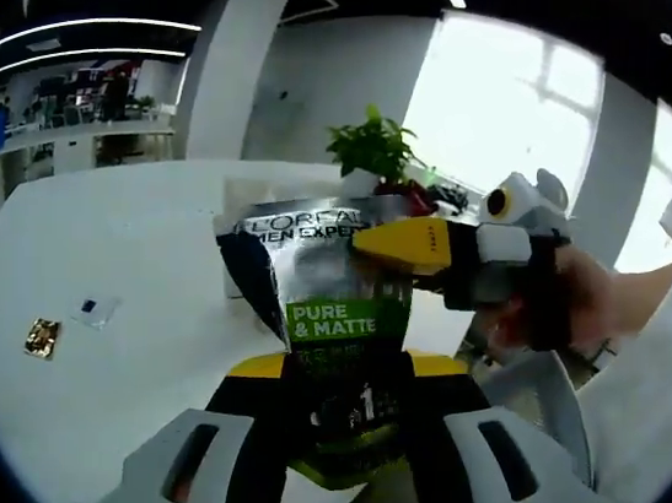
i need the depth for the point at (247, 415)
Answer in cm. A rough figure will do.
That's 6 centimeters.

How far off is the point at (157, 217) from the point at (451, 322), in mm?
Roughly 660 millimeters in a straight line.

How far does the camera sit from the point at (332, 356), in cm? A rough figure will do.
The depth is 10 centimeters.

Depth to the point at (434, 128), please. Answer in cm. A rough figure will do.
I'd say 204 centimeters.

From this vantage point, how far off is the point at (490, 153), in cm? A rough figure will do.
Roughly 182 centimeters from the viewpoint.

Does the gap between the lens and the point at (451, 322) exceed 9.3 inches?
Yes

